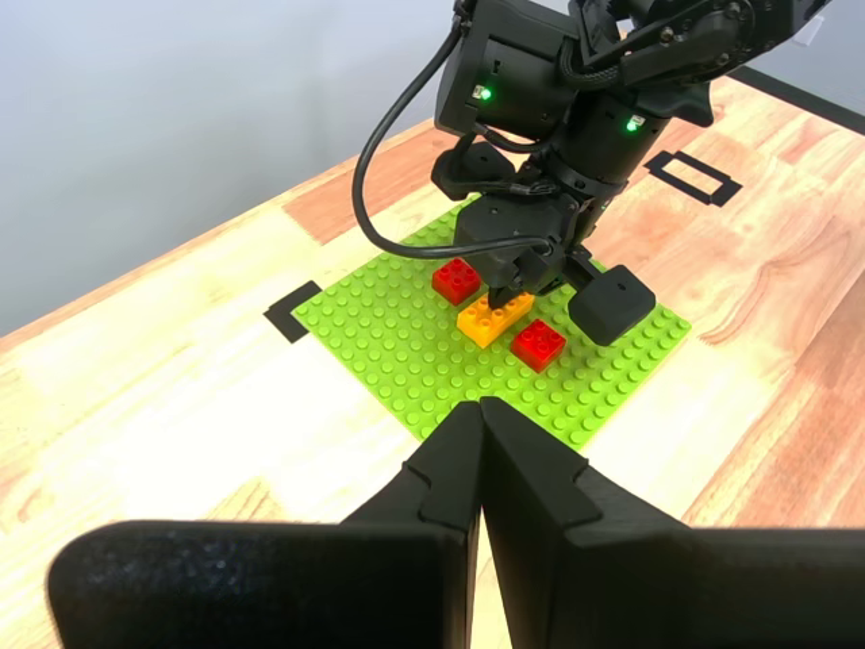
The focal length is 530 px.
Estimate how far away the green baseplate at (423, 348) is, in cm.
44.2
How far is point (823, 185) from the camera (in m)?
0.61
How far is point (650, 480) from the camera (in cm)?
38.6
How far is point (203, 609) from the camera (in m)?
0.04
